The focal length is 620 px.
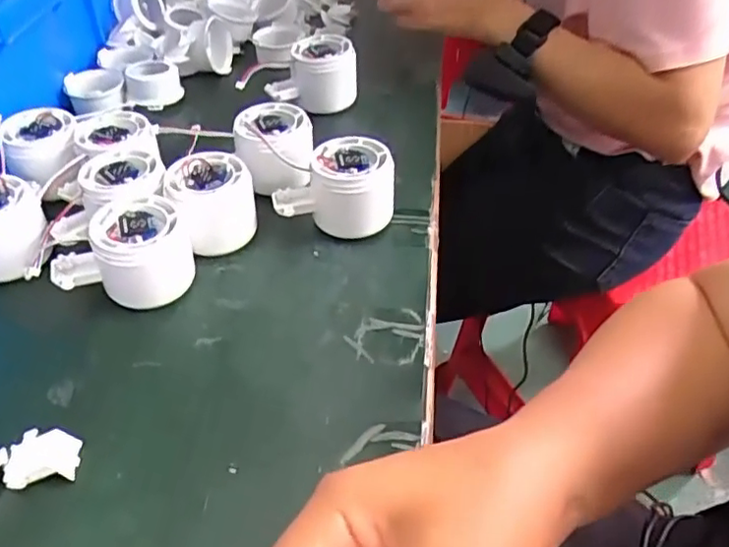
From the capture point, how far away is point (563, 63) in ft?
1.927

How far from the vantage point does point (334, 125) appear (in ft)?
1.874

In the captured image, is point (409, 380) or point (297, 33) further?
point (297, 33)

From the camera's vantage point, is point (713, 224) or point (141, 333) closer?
point (141, 333)

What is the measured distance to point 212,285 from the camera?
403 millimetres

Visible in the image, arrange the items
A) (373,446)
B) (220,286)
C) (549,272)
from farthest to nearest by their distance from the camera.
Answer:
1. (549,272)
2. (220,286)
3. (373,446)

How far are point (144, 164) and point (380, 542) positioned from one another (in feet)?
1.010

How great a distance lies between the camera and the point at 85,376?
0.359 meters

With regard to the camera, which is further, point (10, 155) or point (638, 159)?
point (638, 159)

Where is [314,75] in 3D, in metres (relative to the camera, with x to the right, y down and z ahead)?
(-0.044, -0.174, 0.543)

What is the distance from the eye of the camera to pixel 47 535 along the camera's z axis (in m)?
0.282

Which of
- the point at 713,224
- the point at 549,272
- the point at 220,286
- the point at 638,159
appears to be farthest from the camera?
the point at 713,224

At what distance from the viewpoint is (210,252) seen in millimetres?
417

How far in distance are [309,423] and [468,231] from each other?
0.472m

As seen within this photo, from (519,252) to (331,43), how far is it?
0.368 meters

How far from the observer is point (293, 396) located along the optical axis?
348mm

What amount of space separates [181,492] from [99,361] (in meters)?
0.113

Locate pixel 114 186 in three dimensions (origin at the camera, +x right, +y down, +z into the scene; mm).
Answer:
(-163, -57, 398)

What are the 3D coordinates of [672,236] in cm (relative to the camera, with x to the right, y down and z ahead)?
(38.6, -4.6, 80.3)

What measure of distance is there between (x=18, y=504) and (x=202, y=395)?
4.03 inches

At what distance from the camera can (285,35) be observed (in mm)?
641

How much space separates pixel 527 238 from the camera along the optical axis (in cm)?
77.3

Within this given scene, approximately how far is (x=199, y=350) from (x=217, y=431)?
2.49 inches
